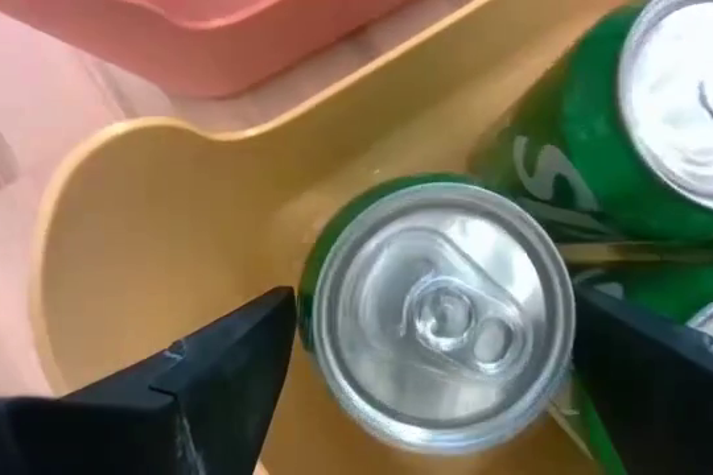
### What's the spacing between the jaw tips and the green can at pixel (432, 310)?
2.6 cm.

